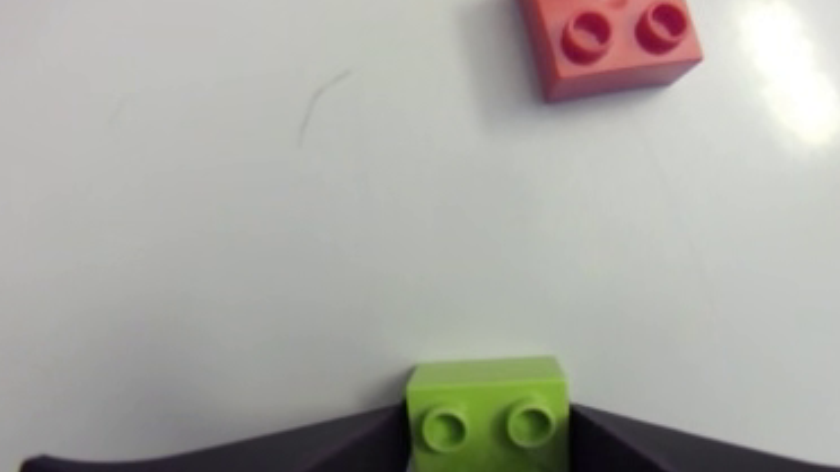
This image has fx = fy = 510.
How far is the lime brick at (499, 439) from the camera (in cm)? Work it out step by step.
Physical size ≈ 3.0 cm
Edges: (411, 444), (567, 436)
Size in the image = sqrt((567 - 411)^2 + (444 - 436)^2) = 156 px
Depth = focal length * physical size / size in the image = 510 * 3.0 / 156 = 9.8 cm
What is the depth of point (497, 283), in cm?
11.3
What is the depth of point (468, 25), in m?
0.108
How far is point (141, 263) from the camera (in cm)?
11.4
